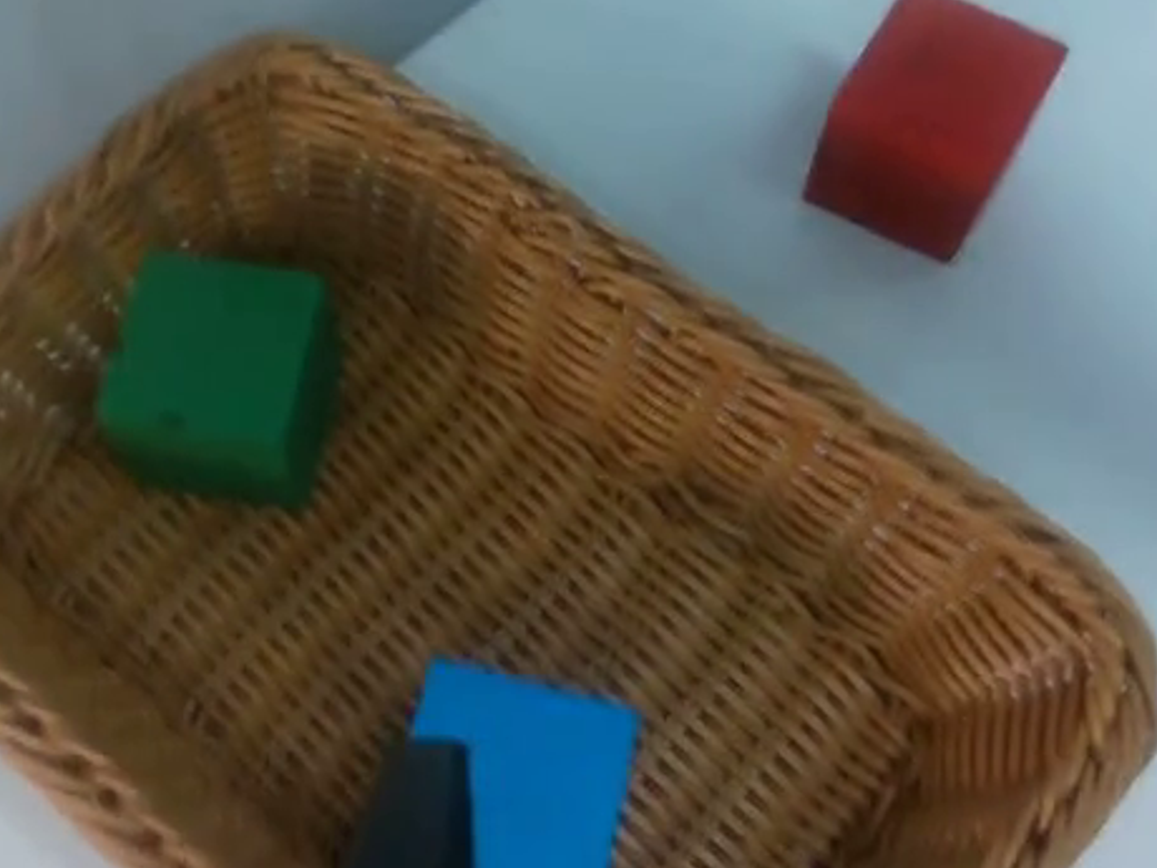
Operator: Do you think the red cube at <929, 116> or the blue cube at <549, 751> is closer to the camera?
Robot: The blue cube
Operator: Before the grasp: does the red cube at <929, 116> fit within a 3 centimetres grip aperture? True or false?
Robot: False
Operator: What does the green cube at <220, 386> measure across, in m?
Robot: ~0.064 metres
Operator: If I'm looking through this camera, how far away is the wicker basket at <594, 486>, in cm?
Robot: ~42.5 centimetres
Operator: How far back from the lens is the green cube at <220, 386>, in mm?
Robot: ~388 millimetres
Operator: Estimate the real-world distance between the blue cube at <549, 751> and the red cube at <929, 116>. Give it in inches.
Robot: ~8.2 inches
